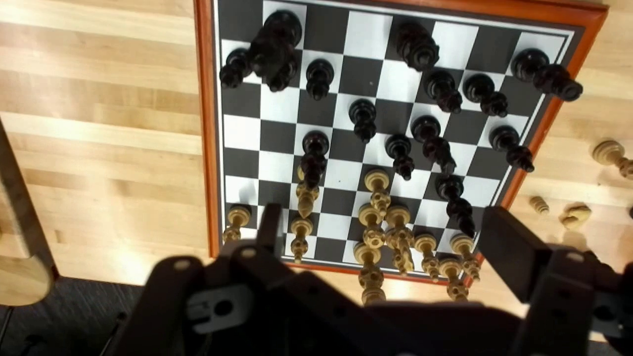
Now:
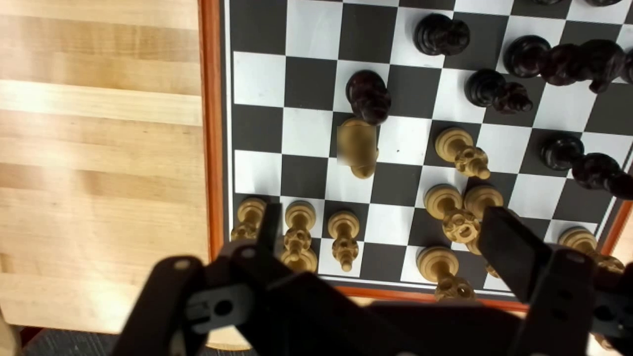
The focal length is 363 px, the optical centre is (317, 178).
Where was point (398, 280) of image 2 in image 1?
[341, 261]
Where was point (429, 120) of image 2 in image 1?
[360, 163]
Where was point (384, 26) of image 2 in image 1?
[328, 105]
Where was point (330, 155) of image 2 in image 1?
[292, 181]
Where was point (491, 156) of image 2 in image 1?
[405, 188]
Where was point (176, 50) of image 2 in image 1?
[183, 106]
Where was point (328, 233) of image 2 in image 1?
[291, 231]
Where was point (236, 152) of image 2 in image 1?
[226, 176]
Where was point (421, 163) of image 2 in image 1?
[355, 189]
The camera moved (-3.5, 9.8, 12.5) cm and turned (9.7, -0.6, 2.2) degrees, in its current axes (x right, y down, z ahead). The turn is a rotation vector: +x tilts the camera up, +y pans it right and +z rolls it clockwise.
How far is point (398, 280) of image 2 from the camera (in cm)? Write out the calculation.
Match in image 1: (341, 261)
Lens distortion: small
Without the rotation = (341, 261) rotated by (-9.7, 0.6, -2.2) degrees = (351, 328)
Parallax in y = 328 - 280 = 48 px
Pixels from centre = 328 - 178 = 150 px
Depth = (focal length · move down - pixels from centre · move ahead) / parallax = (363 · 9.8 - 150 · 12.5) / 48 = (3557.4 - 1875) / 48 = 1682.4 / 48 = 35.1 cm
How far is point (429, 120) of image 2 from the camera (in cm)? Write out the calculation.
Match in image 1: (360, 163)
Lens distortion: small
Without the rotation = (360, 163) rotated by (-9.7, 0.6, -2.2) degrees = (365, 223)
Parallax in y = 223 - 120 = 103 px
Pixels from centre = 223 - 178 = 45 px
Depth = (focal length · move down - pixels from centre · move ahead) / parallax = (363 · 9.8 - 45 · 12.5) / 103 = (3557.4 - 562.5) / 103 = 2994.9 / 103 = 29.1 cm
